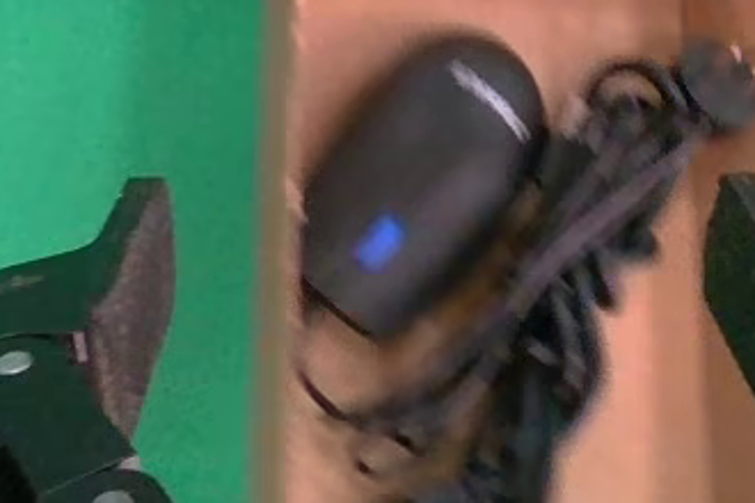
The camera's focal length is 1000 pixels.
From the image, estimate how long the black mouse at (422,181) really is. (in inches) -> 4.0 inches
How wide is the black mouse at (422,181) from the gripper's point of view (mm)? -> 60 millimetres
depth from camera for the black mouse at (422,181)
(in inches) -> 11.9 inches
